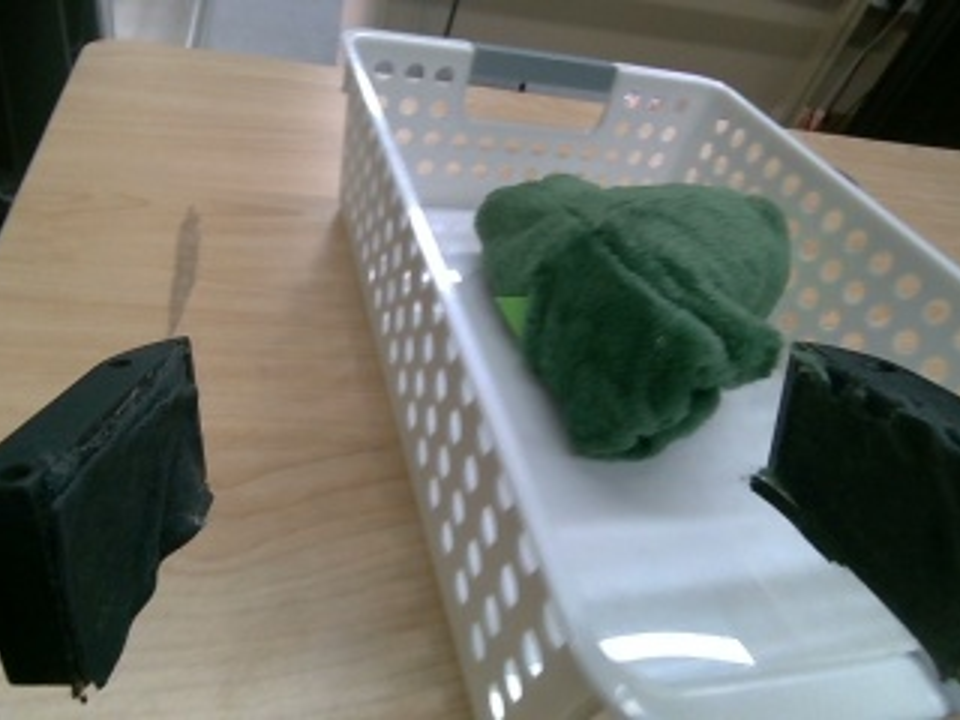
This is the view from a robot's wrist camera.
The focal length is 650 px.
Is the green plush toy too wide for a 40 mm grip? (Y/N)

Y

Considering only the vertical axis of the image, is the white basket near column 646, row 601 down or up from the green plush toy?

down

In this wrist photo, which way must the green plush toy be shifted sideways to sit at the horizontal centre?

left

